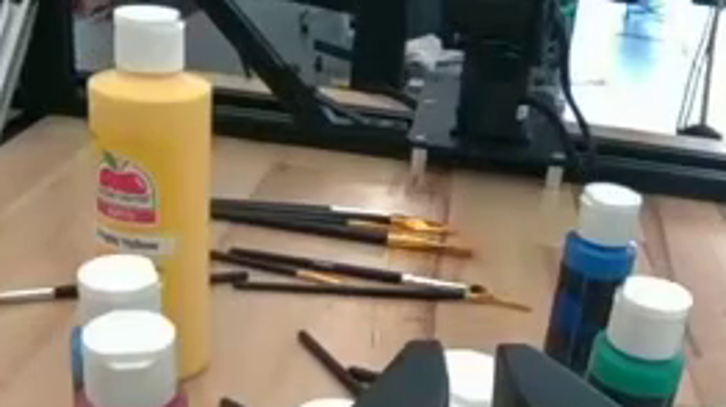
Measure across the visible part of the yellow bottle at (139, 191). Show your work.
Physical size ≈ 4.6 cm
Endpoints: (95, 191), (209, 191)
Size in the image = 209 − 95 = 114 px
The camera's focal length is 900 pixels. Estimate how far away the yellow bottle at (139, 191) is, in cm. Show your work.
Distance = focal length × physical size / size in the image = 900 × 4.6 / 114 = 36.3 cm
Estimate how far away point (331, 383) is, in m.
0.43
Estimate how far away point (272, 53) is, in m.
0.70
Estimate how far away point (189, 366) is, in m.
0.41
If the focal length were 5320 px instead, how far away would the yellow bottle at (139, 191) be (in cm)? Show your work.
Distance = focal length × physical size / size in the image = 5320 × 4.6 / 114 = 214.7 cm
